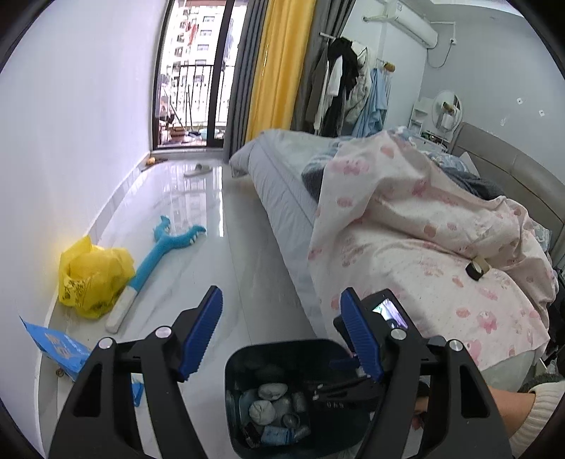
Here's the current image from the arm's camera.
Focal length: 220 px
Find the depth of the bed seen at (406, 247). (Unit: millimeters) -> 349 mm
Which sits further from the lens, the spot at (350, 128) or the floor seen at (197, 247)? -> the spot at (350, 128)
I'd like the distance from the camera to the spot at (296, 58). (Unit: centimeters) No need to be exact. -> 143 cm
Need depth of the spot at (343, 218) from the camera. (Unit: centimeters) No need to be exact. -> 38 cm
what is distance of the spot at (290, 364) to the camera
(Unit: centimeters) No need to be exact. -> 41 cm
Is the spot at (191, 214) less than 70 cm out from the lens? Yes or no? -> no
